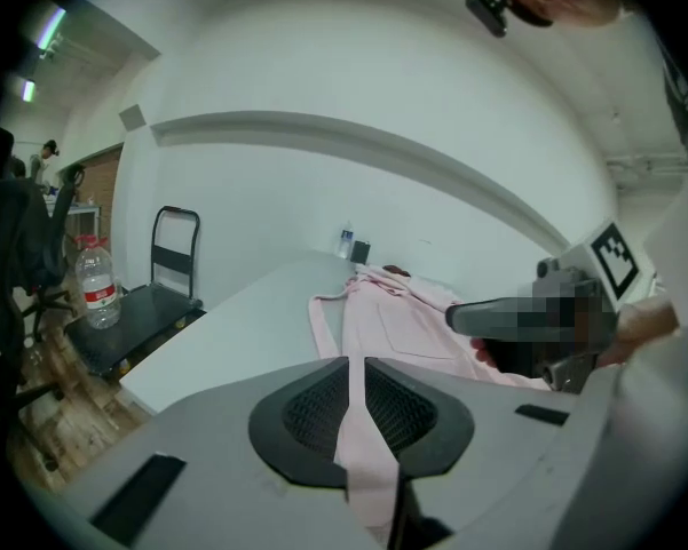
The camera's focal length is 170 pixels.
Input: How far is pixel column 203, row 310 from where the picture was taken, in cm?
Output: ~116.4 cm.
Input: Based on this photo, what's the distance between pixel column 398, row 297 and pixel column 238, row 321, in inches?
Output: ~17.1 in.
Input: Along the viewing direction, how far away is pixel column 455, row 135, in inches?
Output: ~26.8 in.
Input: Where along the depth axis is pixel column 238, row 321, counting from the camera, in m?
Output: ~0.240 m.
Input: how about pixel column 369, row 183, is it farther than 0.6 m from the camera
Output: Yes.
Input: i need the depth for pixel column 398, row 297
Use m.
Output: ~0.518 m.
